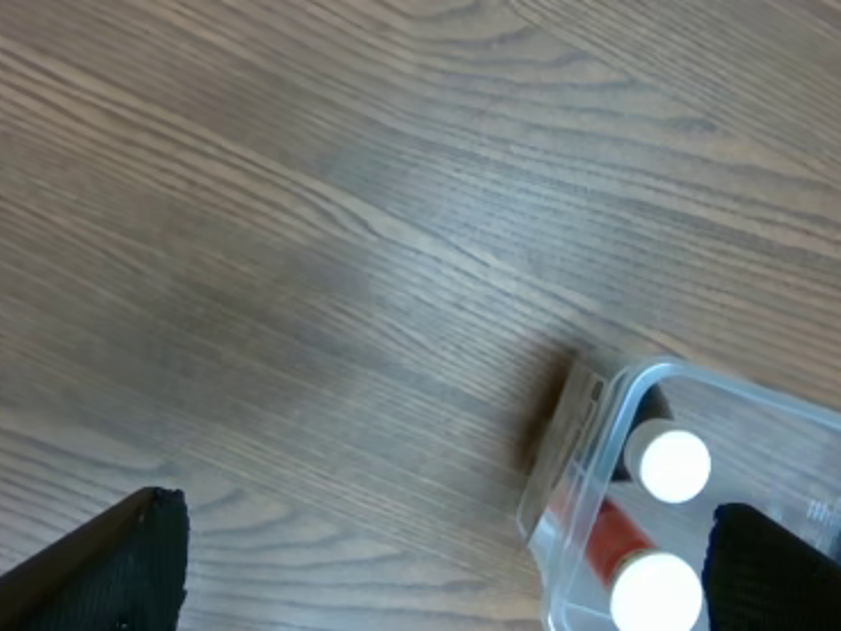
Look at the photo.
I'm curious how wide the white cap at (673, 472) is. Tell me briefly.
Measured across, the white cap at (673, 472) comes to 2.9 cm.
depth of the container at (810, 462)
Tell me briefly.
From the lens, the container at (810, 462) is about 43.5 cm away.
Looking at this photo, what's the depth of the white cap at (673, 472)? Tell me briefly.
From the viewpoint of this photo, the white cap at (673, 472) is 29.6 cm away.
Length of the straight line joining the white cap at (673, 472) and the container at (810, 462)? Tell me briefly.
The white cap at (673, 472) and the container at (810, 462) are 18.9 cm apart.
